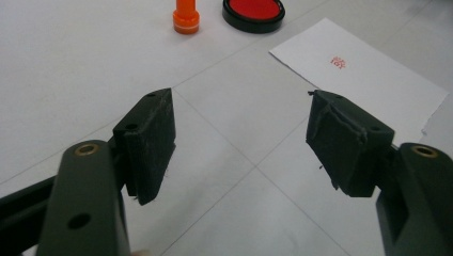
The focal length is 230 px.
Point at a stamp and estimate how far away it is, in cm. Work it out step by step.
Position in the image: (185, 17)
Opposite edges: (173, 17), (199, 17)
Size in pixels = 199 − 173 = 26 px
Real size ≈ 2.4 cm
Depth = focal length × real size ÷ size in pixels = 230 × 2.4 ÷ 26 = 21.2 cm
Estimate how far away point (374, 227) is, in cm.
14.3
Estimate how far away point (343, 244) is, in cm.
13.5
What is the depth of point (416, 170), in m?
0.06
